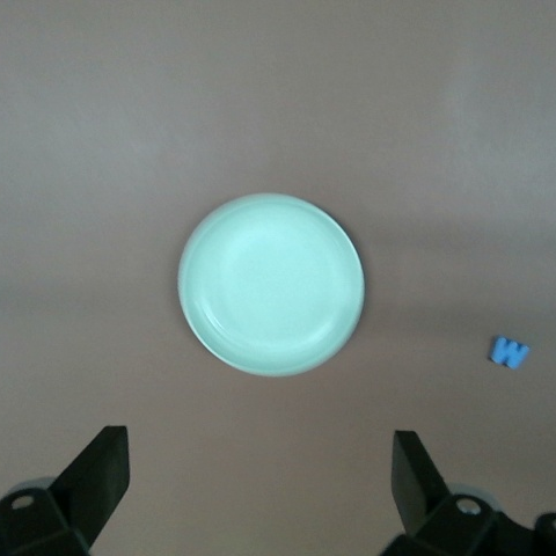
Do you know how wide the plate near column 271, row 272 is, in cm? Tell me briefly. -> Edge to edge, the plate near column 271, row 272 spans 20.2 cm.
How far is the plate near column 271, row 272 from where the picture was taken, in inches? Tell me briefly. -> The depth of the plate near column 271, row 272 is 20.0 in.
